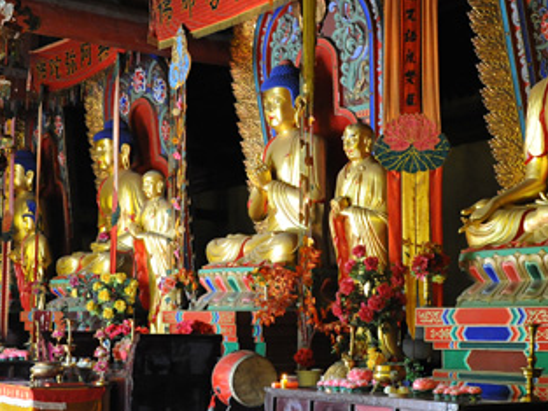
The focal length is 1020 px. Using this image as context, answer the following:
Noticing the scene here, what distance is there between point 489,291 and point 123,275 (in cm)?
397

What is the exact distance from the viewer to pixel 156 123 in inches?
407

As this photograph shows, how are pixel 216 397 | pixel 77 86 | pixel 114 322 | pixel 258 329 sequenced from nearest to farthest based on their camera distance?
1. pixel 216 397
2. pixel 258 329
3. pixel 114 322
4. pixel 77 86

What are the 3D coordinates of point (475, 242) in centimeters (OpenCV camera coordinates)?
(122, 22, 608)

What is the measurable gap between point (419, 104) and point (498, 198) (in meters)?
0.95

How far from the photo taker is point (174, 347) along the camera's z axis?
6.65 meters

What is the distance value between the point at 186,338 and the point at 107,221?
14.6 feet

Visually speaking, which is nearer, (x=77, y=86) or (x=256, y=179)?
(x=256, y=179)

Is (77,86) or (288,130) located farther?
(77,86)

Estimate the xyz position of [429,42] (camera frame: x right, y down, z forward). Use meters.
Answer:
(1.03, -1.07, 6.69)

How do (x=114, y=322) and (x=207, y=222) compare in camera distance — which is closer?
(x=114, y=322)

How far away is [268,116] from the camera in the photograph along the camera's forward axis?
8.45 meters

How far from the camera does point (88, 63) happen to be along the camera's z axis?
35.2 ft

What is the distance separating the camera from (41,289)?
34.2ft

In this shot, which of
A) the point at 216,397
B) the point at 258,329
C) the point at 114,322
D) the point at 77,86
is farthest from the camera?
the point at 77,86

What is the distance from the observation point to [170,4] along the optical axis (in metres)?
9.09

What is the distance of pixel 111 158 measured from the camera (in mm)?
10906

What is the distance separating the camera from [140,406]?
6.42 m

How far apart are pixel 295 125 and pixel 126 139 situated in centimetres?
293

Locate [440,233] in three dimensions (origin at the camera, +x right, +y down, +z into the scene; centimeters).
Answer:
(109, 18, 662)

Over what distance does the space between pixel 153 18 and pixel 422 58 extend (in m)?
3.33

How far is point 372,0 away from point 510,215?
2376 millimetres

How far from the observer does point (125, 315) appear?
9141mm
